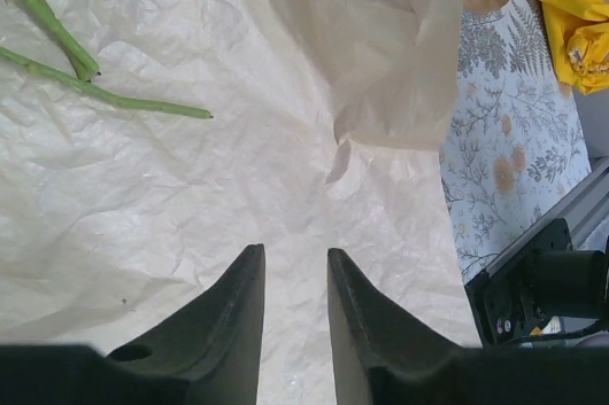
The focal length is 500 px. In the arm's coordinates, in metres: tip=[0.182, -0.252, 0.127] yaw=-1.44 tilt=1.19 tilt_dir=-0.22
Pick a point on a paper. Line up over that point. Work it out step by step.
Paper: at (33, 213)
Where the gripper would land: (141, 267)
Gap right in the image ≈ -0.050 m
Gap up in the image ≈ 0.022 m
Image right, in the arm's axes = (cos(yaw), sin(yaw)) = (cos(-1.44), sin(-1.44)) = (0.130, -0.991)
Image up, in the arm's axes = (-sin(yaw), cos(yaw)) = (0.991, 0.130)
Move = gap right * image right + gap up * image up = -0.050 * (0.130, -0.991) + 0.022 * (0.991, 0.130) = (0.015, 0.052) m
Target = tip + move = (0.182, -0.252) + (0.015, 0.052) = (0.197, -0.200) m
Length of the move = sqrt(0.015^2 + 0.052^2) = 0.054 m
Lined up already (within 0.02 m)? 0.054 >= 0.02, so no
